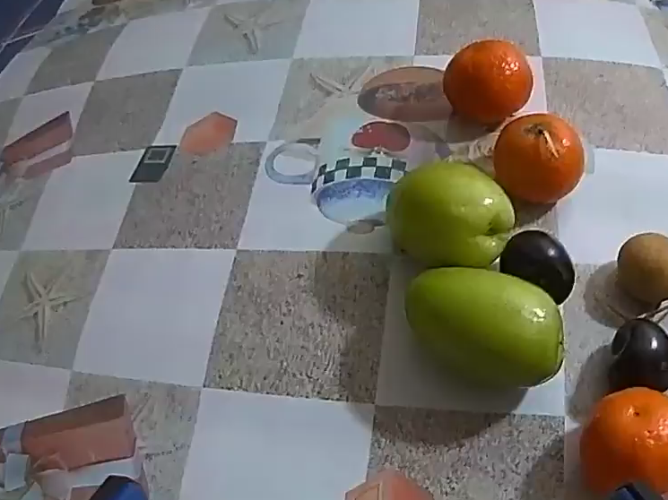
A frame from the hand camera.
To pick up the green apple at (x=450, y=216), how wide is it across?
1.7 in
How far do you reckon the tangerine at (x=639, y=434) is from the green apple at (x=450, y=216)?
3.6 in
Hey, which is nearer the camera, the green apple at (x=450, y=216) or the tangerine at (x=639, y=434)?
the tangerine
